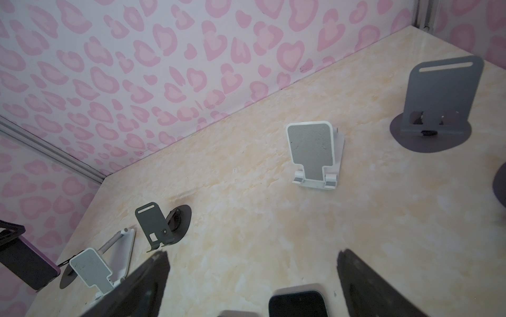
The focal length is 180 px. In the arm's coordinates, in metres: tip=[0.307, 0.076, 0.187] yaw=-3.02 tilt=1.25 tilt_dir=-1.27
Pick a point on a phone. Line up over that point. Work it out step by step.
Phone: pixel (304, 304)
Where the gripper would land: (318, 297)
Offset right in the picture ≈ -0.017 m
Offset up in the picture ≈ -0.005 m
Picture right, in the arm's axes = (cos(yaw), sin(yaw)) = (cos(-3.02), sin(-3.02)) = (-0.993, -0.121)
Picture up, in the arm's axes = (-sin(yaw), cos(yaw)) = (0.121, -0.993)
Move = offset right × picture right + offset up × picture up = -0.017 × (-0.993, -0.121) + (-0.005) × (0.121, -0.993) = (0.016, 0.007) m
Target = tip + move = (0.307, 0.076) + (0.016, 0.007) = (0.323, 0.083) m
Length of the move = √(0.016² + 0.007²) = 0.017 m
Already lined up (within 0.02 m)? 0.017 < 0.02, so yes
